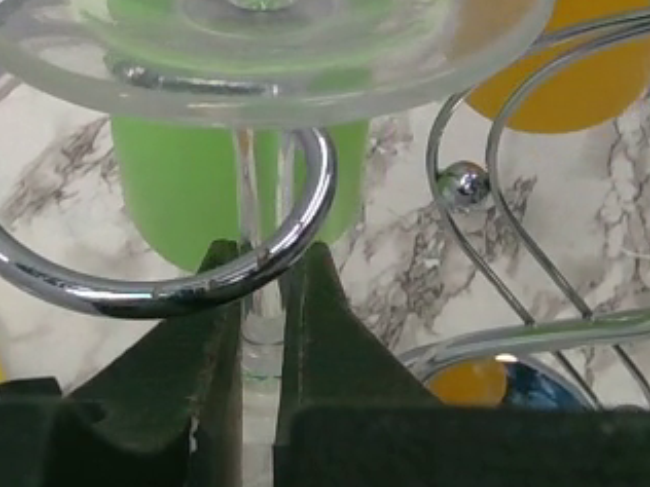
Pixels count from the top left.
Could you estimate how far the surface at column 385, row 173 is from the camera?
About 19.8 inches
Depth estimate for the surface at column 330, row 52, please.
About 4.6 inches
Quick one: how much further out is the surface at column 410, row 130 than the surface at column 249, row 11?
About 15.6 inches
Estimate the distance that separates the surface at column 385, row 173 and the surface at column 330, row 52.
About 15.3 inches
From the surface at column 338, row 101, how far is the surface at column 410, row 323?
About 13.7 inches
